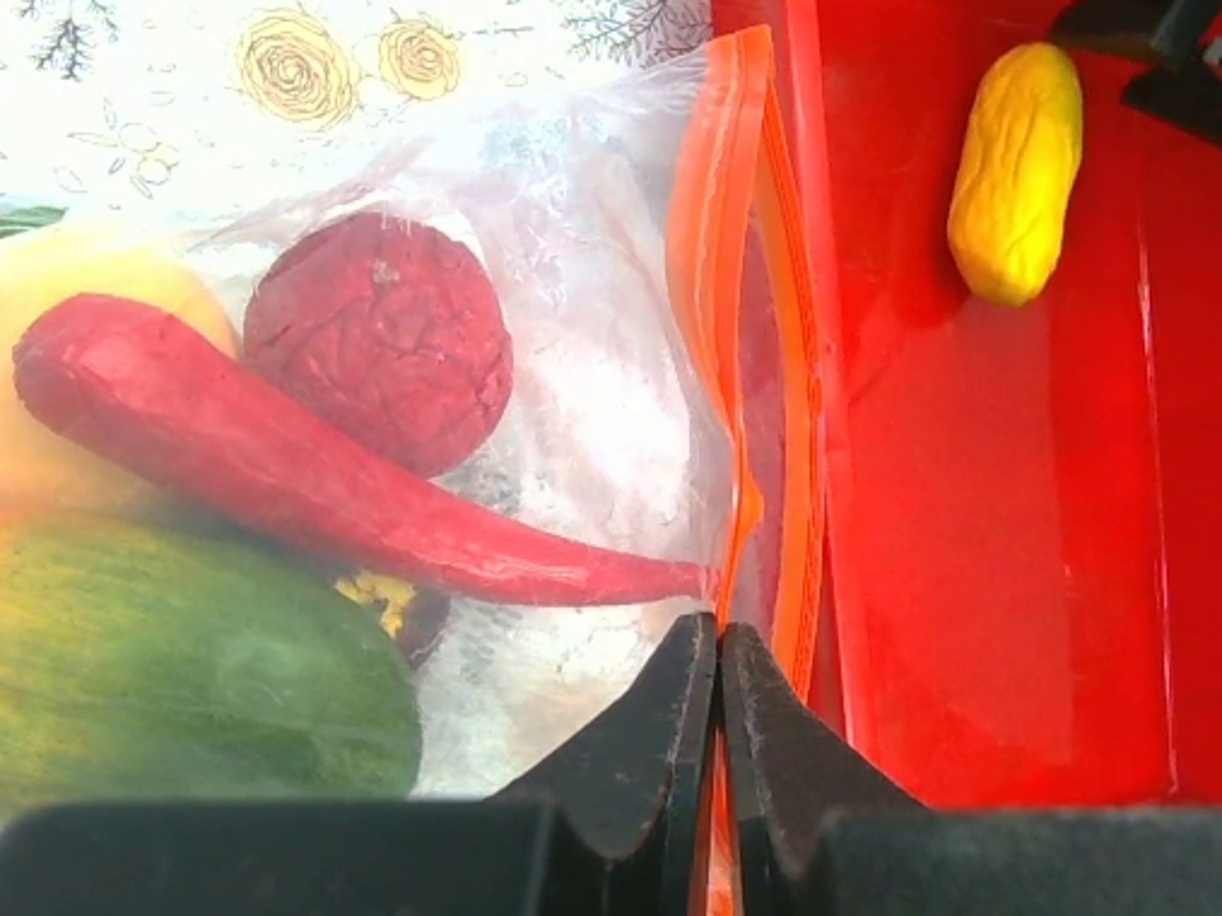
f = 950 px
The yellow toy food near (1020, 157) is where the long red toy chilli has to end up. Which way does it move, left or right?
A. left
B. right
B.
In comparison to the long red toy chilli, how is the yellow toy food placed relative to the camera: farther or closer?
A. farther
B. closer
A.
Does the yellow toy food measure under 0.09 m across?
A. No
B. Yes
B.
